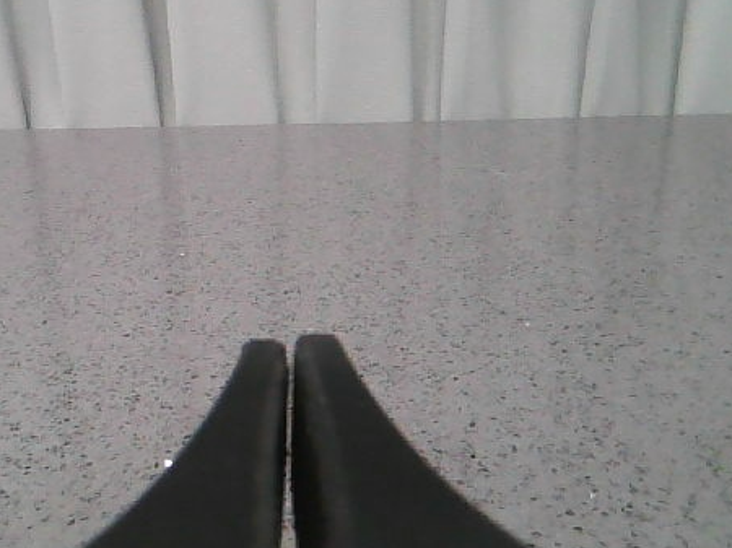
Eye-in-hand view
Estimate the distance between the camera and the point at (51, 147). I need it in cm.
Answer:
Depth: 67.1cm.
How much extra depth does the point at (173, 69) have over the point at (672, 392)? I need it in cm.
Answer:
Around 35.9cm, I think.
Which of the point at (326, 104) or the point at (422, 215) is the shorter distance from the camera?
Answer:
The point at (422, 215) is nearer the lens.
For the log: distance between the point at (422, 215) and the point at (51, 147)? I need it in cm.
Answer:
The distance is about 34.6cm.
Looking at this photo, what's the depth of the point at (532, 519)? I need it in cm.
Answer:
28.0cm or so.
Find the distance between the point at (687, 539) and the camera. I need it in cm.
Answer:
The camera is 27.5cm from the point at (687, 539).
